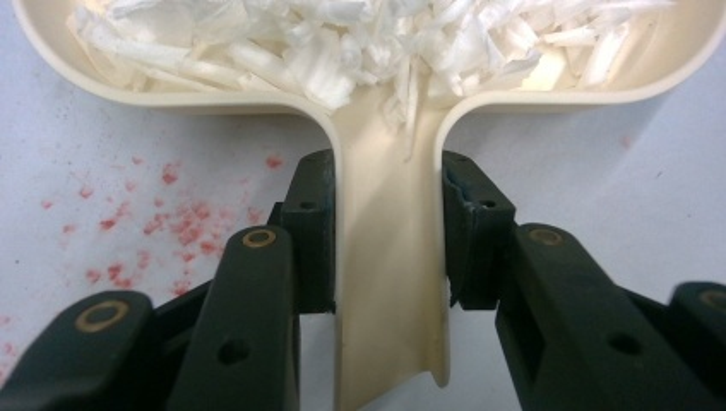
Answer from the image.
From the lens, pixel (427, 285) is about 9.4 centimetres away.
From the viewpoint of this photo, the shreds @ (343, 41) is 9.1 centimetres away.
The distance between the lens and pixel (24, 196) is 11.3 centimetres.
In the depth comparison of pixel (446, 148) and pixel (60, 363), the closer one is pixel (60, 363).
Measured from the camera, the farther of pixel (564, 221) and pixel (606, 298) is pixel (564, 221).
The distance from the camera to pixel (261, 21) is 8.9 centimetres.
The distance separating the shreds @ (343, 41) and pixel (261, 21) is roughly 2.0 centimetres.
